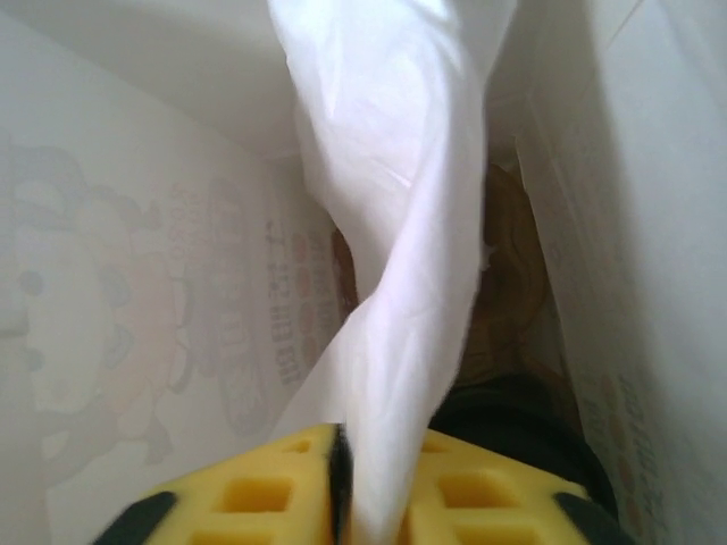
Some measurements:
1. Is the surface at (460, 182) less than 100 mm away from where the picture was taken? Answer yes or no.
yes
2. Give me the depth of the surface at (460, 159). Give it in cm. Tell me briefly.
The surface at (460, 159) lies at roughly 7.0 cm from the camera.
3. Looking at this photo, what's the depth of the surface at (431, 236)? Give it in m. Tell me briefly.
The depth of the surface at (431, 236) is 0.066 m.
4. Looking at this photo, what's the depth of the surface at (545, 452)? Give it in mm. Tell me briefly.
From where the picture was taken, the surface at (545, 452) is about 157 mm away.
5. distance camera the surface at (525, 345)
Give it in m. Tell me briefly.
Seen from the camera, the surface at (525, 345) lies at a depth of 0.238 m.
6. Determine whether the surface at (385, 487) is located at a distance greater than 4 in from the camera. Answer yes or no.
no
